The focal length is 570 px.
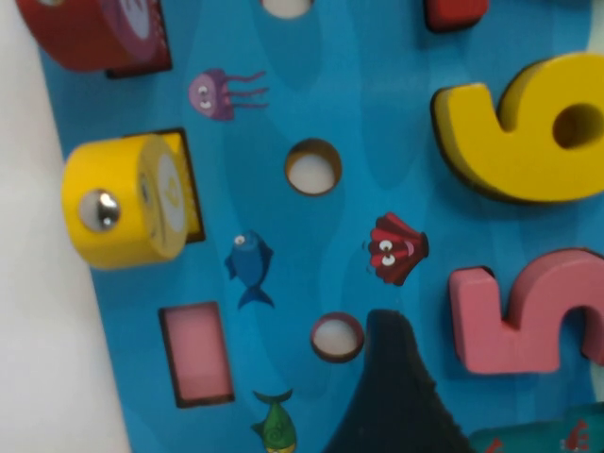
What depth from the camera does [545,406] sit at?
132 millimetres

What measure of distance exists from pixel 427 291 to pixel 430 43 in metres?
0.052

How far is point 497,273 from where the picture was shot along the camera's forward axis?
0.412 ft

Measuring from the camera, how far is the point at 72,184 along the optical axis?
90mm

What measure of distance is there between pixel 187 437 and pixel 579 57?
118 mm

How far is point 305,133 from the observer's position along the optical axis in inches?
4.77

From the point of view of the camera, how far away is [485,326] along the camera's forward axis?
0.121m

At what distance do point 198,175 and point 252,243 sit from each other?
1.9cm

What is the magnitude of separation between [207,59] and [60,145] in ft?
0.120

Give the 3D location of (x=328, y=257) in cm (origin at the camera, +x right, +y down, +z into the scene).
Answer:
(0.6, 0.5, 12.6)

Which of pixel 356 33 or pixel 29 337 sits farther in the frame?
pixel 29 337

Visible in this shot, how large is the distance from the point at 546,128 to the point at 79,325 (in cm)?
11.1

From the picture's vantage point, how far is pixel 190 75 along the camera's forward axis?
11.9 cm

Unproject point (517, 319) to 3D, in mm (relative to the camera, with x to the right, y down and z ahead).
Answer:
(45, 18, 122)

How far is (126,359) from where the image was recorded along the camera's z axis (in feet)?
0.436

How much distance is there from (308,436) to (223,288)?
0.134 ft

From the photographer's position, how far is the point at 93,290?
13.5cm

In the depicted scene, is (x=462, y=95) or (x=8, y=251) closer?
(x=462, y=95)

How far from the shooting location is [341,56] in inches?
4.65

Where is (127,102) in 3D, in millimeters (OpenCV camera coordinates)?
(-37, -27, 121)
